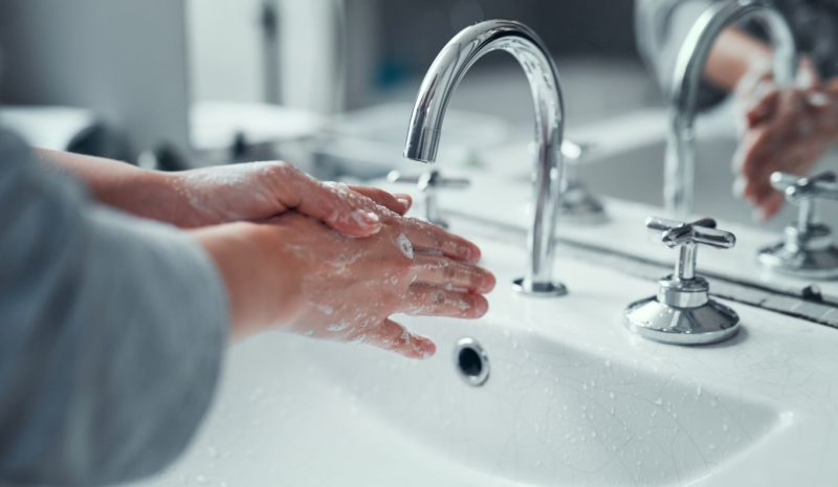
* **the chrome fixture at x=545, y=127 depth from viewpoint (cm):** 68.1
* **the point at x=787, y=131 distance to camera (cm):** 77.1
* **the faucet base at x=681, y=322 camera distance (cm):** 63.3
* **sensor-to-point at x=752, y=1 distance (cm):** 74.7
